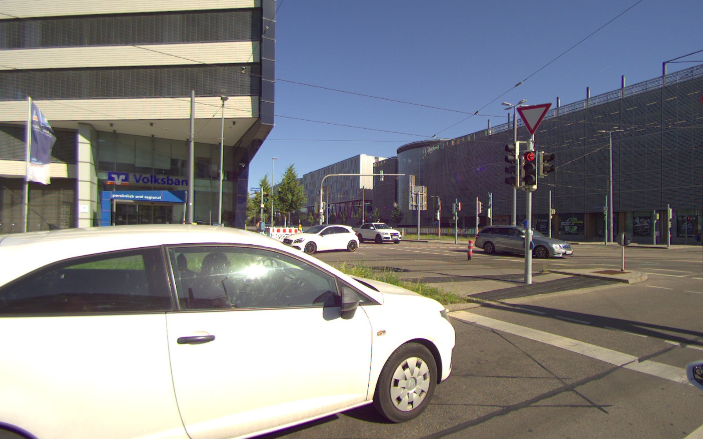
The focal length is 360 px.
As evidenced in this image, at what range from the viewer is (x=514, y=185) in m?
9.14

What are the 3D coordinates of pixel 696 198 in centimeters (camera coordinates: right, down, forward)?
(4658, -310, 4905)

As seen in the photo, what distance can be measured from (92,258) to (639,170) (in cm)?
6978

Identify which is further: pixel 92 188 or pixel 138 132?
pixel 138 132

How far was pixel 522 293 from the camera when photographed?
292 inches

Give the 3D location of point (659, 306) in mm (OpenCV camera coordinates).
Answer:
(5611, 1485, 6619)

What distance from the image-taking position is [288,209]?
36.8 metres

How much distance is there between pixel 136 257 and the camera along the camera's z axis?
6.59 ft

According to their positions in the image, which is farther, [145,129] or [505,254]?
[145,129]

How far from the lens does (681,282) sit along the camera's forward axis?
913cm

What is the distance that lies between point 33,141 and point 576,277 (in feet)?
77.9

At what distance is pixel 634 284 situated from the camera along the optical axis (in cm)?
880

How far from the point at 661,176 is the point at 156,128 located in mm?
64729

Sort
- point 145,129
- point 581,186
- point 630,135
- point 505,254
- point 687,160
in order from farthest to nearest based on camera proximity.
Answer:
1. point 581,186
2. point 630,135
3. point 687,160
4. point 145,129
5. point 505,254

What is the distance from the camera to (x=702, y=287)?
8.54 m

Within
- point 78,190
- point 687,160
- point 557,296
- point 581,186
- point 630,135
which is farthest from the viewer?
point 581,186

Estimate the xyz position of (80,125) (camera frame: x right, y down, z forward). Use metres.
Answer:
(-20.18, -6.87, 26.59)

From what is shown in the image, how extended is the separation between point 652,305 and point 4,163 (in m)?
37.9

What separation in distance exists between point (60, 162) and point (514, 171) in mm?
33106

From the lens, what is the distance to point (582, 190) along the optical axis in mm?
62141

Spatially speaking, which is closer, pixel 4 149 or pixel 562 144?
pixel 4 149

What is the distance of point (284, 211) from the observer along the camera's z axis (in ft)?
119

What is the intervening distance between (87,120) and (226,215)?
1235 centimetres
